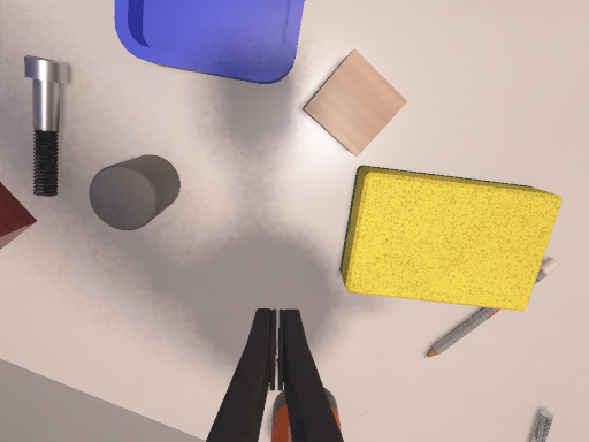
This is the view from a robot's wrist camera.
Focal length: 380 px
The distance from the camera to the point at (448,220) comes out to 202 mm.
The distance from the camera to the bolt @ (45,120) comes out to 198 mm.
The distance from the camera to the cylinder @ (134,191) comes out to 181 mm.
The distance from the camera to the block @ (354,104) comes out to 179 mm.
